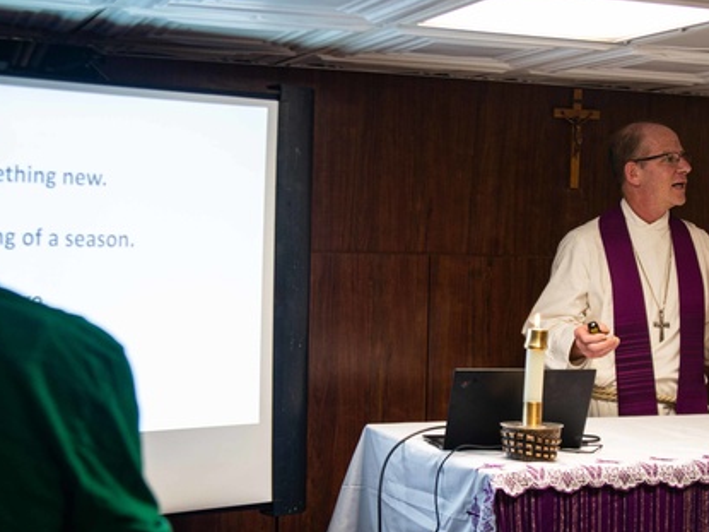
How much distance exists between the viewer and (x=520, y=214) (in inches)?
188

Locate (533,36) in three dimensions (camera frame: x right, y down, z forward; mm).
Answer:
(543, -689, 3778)

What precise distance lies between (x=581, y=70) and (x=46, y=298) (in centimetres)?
205

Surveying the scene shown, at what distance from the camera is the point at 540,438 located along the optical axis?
3.06 m

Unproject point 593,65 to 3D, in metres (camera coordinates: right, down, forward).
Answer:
(0.83, -0.69, 4.31)

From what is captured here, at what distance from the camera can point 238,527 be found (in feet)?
14.2

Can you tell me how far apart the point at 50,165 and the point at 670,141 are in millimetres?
2151

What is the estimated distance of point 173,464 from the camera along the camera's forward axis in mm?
3588

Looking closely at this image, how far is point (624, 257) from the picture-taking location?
174 inches

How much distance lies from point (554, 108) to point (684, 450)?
1.89 metres

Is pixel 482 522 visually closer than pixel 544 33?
Yes

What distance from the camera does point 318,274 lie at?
4470mm

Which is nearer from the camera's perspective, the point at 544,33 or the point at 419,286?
the point at 544,33

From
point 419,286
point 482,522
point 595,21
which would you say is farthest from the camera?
point 419,286

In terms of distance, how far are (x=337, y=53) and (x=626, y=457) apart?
69.7 inches

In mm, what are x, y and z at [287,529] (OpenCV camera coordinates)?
(-231, 922, 4384)

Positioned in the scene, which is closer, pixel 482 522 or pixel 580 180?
pixel 482 522

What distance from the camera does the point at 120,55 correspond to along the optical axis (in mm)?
4242

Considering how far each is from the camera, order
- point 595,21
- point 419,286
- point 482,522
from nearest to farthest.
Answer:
point 482,522 → point 595,21 → point 419,286

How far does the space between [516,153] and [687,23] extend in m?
1.37

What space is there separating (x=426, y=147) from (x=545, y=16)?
1.18 m

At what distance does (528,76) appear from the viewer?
15.1 ft

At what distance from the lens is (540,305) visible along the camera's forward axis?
432cm
